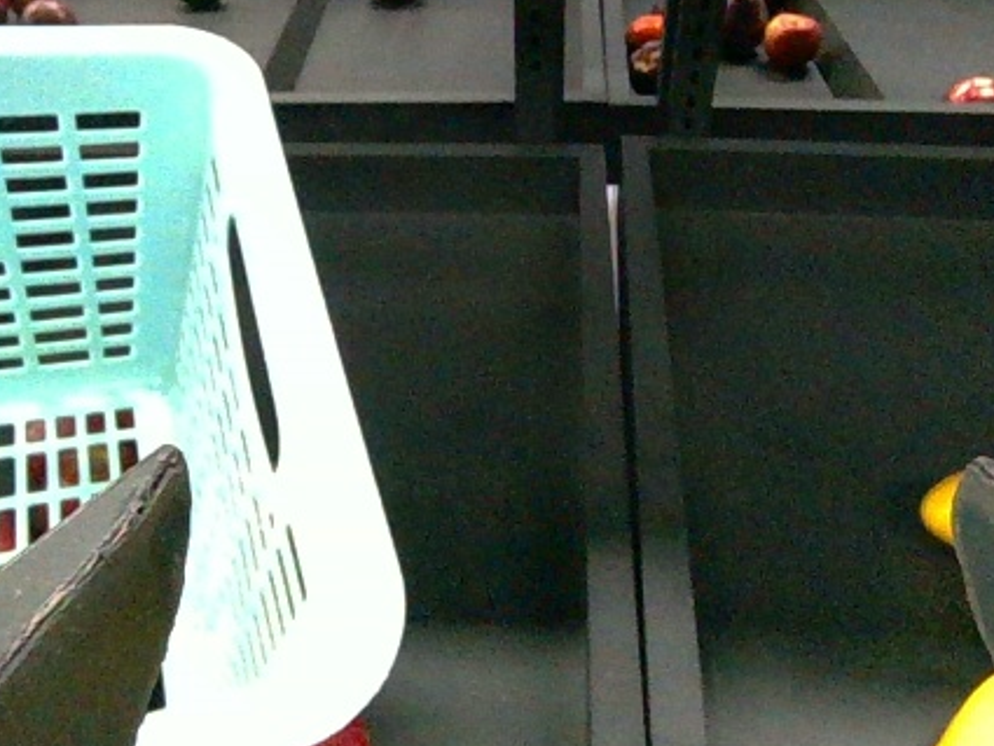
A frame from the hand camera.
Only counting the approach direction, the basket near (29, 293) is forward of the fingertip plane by 271 mm.
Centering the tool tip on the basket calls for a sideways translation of 212 mm to the left.
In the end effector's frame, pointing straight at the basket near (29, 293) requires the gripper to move down.
